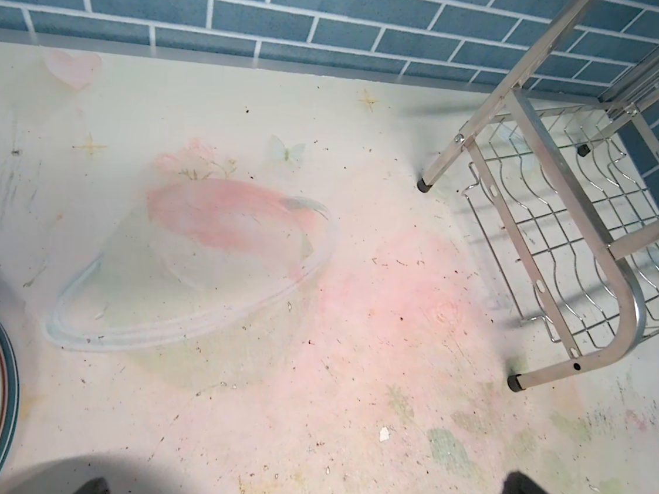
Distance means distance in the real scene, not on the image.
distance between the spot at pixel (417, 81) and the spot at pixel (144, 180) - 391mm
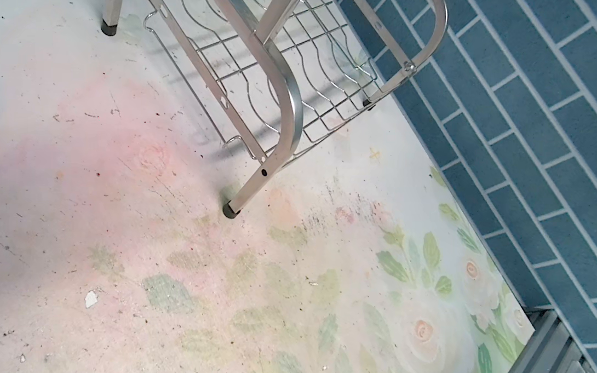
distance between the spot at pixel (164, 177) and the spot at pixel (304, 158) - 186mm
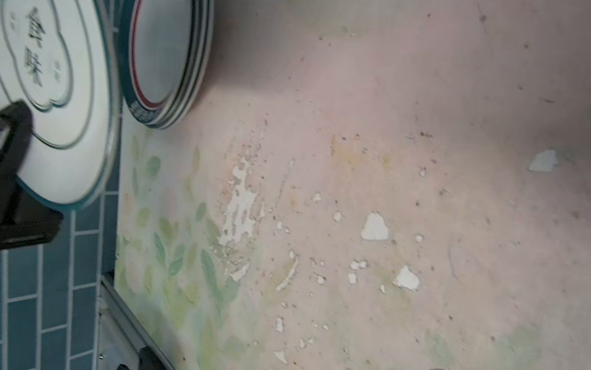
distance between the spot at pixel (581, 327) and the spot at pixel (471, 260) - 51mm
